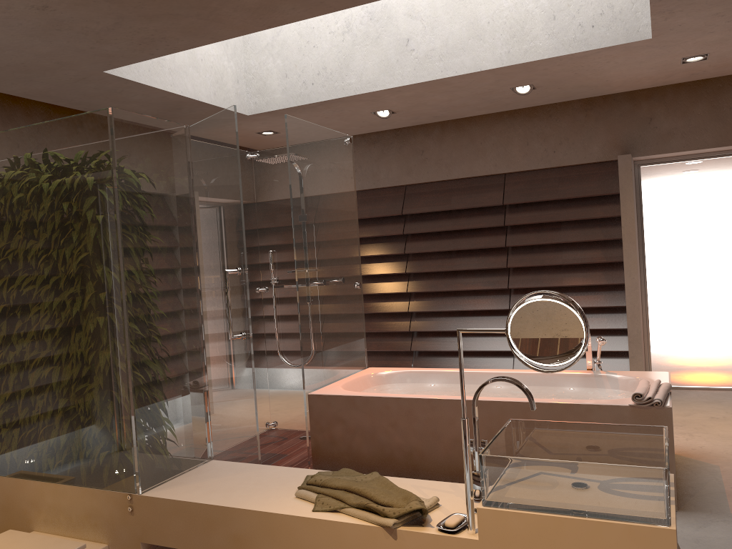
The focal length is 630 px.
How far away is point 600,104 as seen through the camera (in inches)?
212

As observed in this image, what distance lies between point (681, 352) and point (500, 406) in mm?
2917

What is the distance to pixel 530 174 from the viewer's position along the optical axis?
5.73 m

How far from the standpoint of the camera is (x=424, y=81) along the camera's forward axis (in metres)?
4.40

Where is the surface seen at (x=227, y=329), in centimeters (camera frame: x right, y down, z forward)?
(-82, 33, 376)

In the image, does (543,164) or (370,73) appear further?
(543,164)

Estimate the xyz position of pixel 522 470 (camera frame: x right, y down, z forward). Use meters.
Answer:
(0.36, 0.45, 1.46)

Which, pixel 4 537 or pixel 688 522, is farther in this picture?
pixel 688 522

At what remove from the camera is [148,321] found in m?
2.03

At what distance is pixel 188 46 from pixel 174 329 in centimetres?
193

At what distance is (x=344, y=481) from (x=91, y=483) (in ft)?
2.83

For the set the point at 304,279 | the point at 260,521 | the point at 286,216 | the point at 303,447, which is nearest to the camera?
the point at 260,521

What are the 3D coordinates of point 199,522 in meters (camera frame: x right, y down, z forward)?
(-0.49, 0.73, 1.87)

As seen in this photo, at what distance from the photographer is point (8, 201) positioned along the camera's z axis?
2157mm

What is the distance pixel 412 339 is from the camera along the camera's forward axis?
20.4ft

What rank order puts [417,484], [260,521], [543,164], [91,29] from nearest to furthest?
1. [260,521]
2. [417,484]
3. [91,29]
4. [543,164]

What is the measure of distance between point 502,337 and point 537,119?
1988 millimetres

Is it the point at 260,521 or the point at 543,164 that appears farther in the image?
the point at 543,164

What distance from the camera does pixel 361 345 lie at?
460 cm

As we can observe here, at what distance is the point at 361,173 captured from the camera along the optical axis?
6372mm

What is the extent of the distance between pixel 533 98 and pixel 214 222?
282cm

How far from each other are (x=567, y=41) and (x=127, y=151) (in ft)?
9.97

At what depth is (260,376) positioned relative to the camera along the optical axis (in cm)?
496
